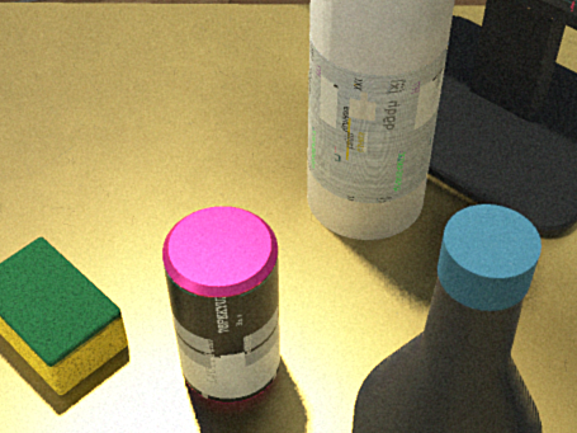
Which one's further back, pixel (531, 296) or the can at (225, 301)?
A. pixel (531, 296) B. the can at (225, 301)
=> A. pixel (531, 296)
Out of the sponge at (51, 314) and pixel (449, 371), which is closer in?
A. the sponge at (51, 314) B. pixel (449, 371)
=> B. pixel (449, 371)
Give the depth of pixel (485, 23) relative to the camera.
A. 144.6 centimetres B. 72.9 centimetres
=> B. 72.9 centimetres
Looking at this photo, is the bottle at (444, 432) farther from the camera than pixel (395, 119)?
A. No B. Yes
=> A. No
